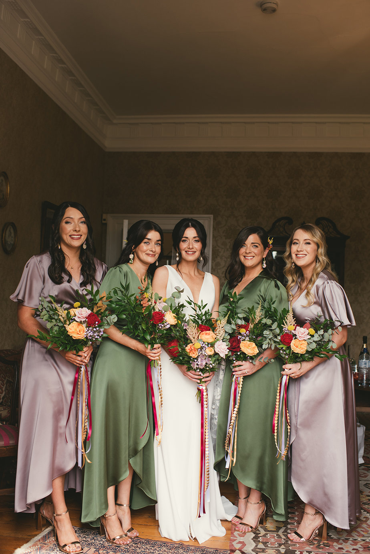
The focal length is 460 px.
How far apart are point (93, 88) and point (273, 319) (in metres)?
4.38

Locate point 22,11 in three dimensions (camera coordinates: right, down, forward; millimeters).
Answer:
(-1470, -2408, 4129)

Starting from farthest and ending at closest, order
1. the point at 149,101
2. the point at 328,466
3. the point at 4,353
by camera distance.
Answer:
the point at 149,101 > the point at 4,353 > the point at 328,466

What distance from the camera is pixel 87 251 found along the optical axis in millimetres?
2895

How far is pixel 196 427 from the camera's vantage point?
9.27ft

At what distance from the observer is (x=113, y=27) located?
448 centimetres

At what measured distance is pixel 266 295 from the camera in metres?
2.94

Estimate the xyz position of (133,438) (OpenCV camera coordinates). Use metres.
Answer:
(-0.31, 0.98, 2.78)

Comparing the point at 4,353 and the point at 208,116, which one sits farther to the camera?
the point at 208,116

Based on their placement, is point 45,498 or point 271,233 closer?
point 45,498

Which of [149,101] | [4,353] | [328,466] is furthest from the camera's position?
[149,101]

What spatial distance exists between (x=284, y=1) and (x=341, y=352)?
3.13 metres

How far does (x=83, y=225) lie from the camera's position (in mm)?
2803

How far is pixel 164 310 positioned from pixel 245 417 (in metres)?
0.90

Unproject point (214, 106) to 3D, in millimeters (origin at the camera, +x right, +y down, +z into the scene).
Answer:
(400, -2351, 6281)

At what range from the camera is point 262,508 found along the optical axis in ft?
9.59

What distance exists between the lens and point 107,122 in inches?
269

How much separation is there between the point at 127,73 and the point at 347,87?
2.69 metres

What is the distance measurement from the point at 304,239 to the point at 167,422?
1460 millimetres

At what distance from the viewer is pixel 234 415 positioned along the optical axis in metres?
2.83

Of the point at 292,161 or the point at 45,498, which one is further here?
the point at 292,161

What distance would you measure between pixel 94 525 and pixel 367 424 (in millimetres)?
4447

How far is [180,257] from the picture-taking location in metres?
3.18
